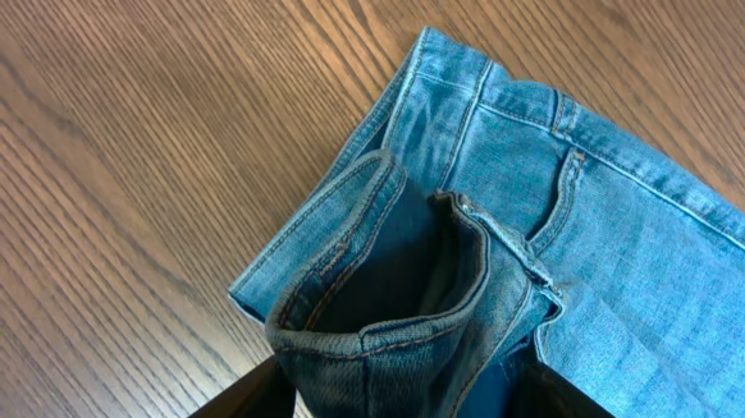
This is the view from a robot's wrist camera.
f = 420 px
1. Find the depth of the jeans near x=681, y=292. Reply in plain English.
It's roughly 22.6cm from the lens.
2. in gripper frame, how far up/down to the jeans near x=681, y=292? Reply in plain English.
You'd move 5.7cm down.
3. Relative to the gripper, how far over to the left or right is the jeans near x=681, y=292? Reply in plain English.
Roughly 14.9cm right.
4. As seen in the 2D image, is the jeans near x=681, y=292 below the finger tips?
No.
